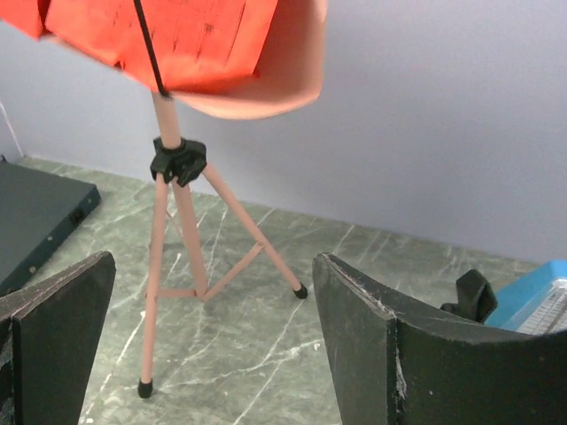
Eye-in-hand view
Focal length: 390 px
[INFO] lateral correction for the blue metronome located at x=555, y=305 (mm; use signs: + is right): 332
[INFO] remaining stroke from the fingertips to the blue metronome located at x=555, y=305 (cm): 9
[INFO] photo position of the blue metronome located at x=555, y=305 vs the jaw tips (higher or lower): lower
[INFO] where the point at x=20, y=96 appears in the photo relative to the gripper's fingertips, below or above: above
